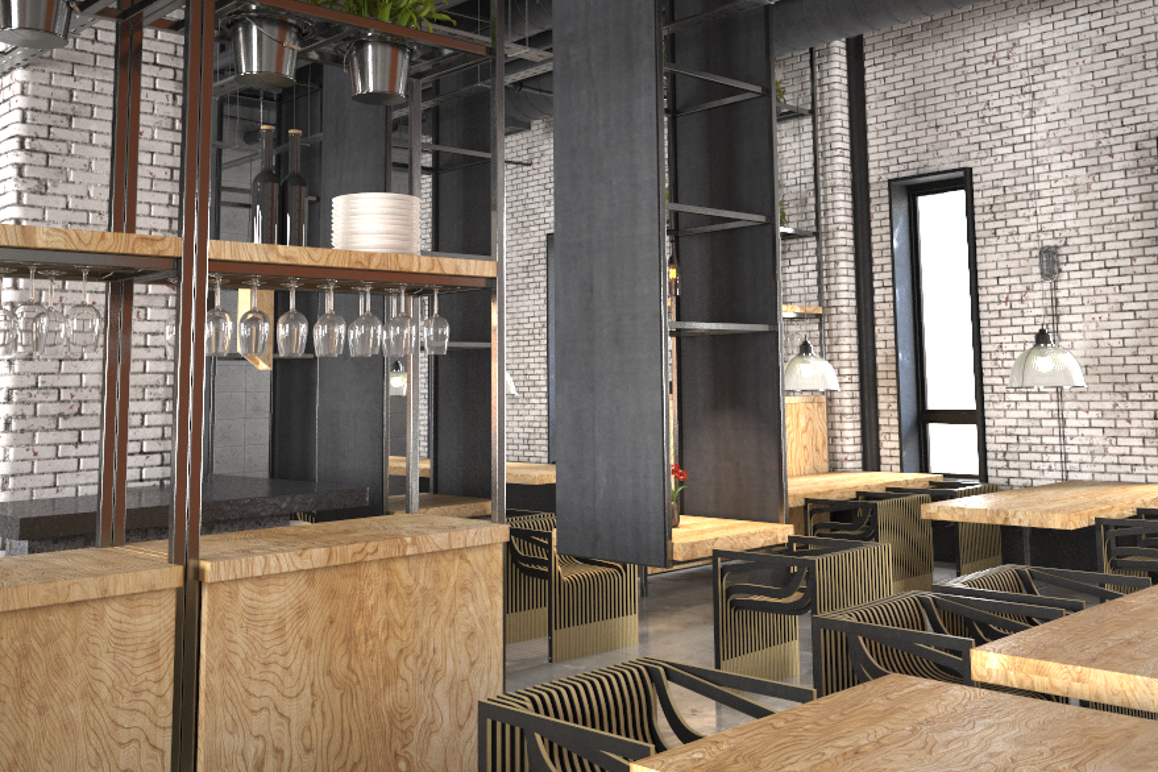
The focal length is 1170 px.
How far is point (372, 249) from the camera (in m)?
4.485
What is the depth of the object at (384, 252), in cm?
450.4
